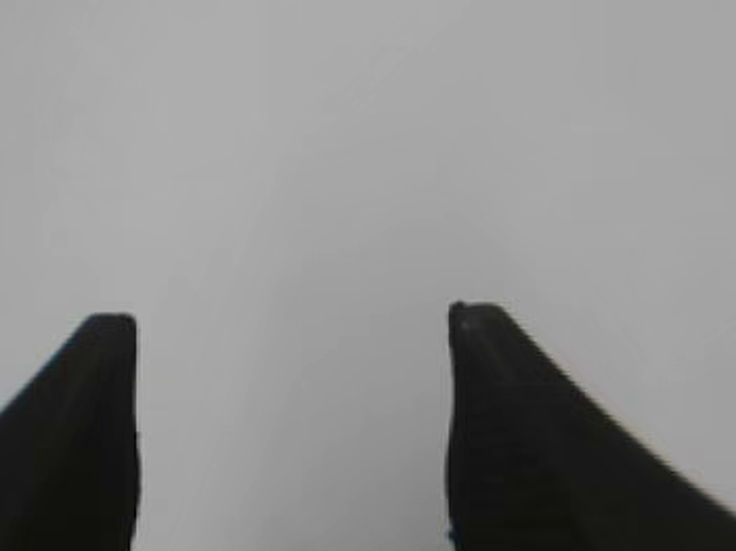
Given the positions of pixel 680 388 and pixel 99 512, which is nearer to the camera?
pixel 99 512

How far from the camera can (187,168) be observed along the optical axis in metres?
0.38

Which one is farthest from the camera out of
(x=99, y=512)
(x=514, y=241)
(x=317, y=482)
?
(x=514, y=241)

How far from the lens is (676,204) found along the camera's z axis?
1.292ft

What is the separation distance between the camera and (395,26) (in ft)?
1.39

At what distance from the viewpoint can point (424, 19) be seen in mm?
426

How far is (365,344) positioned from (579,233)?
0.304ft

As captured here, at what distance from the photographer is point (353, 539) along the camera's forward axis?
0.32m

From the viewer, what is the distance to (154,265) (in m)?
0.36

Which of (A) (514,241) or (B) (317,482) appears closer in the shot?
(B) (317,482)

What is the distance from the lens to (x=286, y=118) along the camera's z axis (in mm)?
395

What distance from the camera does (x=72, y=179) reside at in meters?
0.37

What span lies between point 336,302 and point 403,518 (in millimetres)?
76

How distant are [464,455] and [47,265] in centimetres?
27.1

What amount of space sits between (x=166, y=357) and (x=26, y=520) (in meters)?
0.27

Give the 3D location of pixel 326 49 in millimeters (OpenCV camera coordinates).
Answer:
(-17, -92, 413)

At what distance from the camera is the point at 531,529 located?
90 mm

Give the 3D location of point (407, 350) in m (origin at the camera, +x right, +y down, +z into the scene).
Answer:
(0.013, 0.025, 0.355)

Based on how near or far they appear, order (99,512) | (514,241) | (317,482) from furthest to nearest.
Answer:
(514,241) > (317,482) > (99,512)

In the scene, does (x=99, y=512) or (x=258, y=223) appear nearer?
(x=99, y=512)

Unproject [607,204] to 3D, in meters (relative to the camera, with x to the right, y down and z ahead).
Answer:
(0.089, -0.027, 0.391)

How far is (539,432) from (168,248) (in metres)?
0.29
